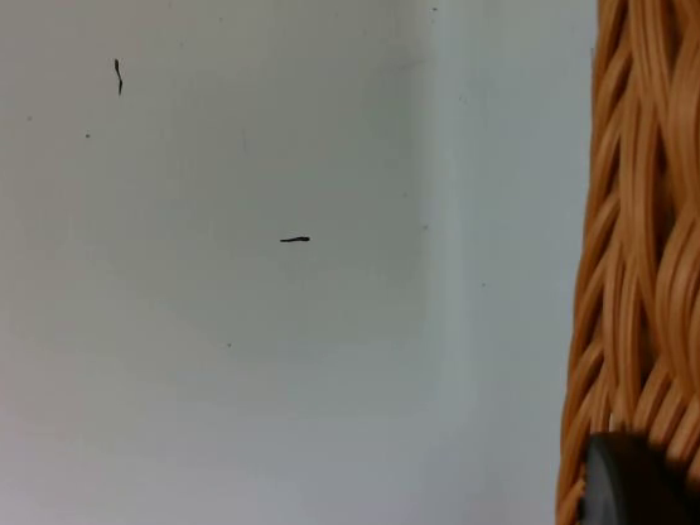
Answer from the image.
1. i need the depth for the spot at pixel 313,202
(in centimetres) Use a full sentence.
Along the camera's viewing axis, the spot at pixel 313,202 is 35.7cm out.
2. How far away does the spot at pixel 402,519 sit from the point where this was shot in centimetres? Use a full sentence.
The spot at pixel 402,519 lies at roughly 39.8cm from the camera.
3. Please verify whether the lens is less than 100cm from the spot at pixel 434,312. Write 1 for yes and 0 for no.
1
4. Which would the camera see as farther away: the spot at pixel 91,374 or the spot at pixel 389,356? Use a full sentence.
When the spot at pixel 91,374 and the spot at pixel 389,356 are compared by camera distance, the farther is the spot at pixel 389,356.
